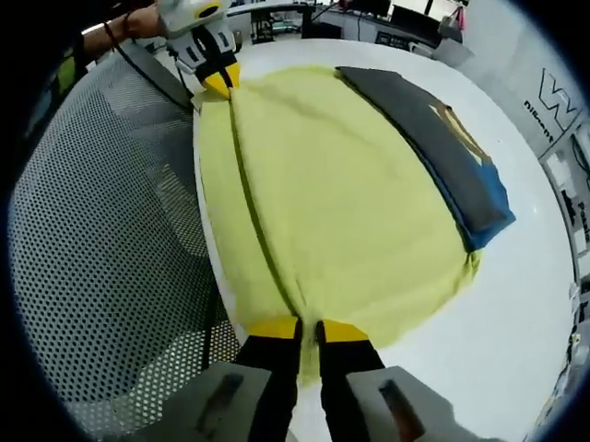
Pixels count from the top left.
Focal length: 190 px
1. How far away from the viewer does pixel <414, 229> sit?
14.9 cm
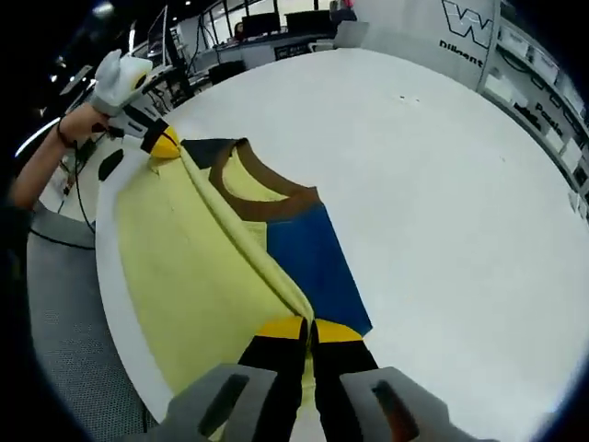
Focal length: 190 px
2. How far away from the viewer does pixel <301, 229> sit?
14.6 cm
